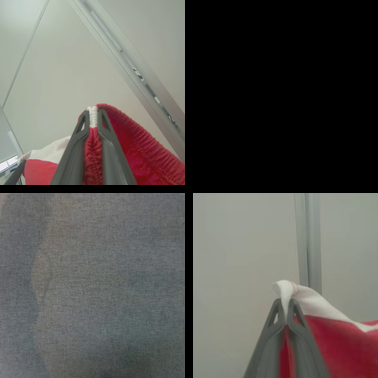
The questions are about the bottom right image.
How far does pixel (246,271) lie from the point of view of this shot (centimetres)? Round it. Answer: 36 cm
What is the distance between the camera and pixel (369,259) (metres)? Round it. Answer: 0.41 m
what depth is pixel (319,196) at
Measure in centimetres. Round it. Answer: 36 cm
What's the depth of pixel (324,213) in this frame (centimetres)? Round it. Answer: 37 cm
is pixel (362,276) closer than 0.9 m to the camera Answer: yes
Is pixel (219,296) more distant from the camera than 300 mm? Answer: yes
